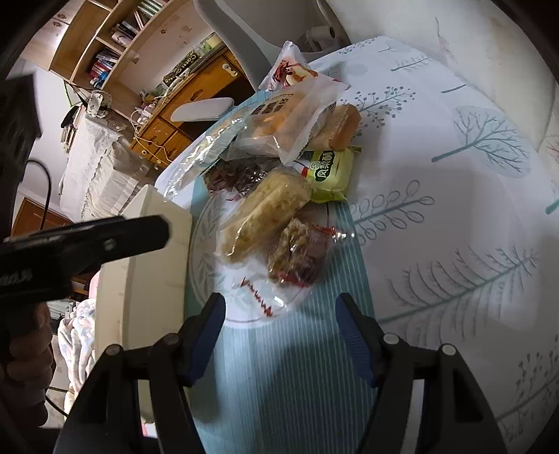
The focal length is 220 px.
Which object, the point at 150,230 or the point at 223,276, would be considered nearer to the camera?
the point at 150,230

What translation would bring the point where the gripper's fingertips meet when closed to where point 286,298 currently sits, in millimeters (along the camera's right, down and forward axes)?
(4, 13, 52)

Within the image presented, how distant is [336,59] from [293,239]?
1.110 ft

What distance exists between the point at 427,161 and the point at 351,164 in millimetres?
71

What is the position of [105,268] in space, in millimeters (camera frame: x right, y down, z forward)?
(-363, 58, 333)

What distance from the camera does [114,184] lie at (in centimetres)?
113.3

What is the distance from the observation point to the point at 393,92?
0.602 feet

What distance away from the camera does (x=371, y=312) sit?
0.455ft

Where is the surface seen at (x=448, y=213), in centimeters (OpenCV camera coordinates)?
(12.9, -2.1, 12.6)

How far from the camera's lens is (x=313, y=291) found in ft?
0.555

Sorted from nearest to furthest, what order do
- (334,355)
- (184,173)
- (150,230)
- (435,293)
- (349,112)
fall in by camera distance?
(150,230) < (435,293) < (334,355) < (349,112) < (184,173)

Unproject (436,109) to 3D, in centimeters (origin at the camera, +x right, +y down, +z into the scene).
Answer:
(16.5, -13.9, 14.8)

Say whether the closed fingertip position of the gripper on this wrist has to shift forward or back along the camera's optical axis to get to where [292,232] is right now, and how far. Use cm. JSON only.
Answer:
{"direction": "forward", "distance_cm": 3.4}

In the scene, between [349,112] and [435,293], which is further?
[349,112]

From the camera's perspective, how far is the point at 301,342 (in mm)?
159

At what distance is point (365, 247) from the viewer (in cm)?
15.7

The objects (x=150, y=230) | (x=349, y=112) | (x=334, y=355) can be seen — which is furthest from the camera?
(x=349, y=112)

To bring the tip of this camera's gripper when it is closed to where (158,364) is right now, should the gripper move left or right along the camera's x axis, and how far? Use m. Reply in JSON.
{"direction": "left", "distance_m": 0.042}

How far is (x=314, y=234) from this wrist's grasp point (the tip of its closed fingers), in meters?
0.057

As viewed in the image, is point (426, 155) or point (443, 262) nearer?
point (443, 262)

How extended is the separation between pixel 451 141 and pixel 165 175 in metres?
0.562

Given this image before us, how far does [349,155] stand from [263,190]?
0.084 meters

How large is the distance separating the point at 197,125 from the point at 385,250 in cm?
139.2

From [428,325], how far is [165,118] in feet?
4.281

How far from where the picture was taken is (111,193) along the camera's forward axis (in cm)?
119.9

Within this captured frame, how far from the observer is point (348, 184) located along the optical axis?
0.597 ft

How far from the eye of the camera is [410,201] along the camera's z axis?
0.146 metres
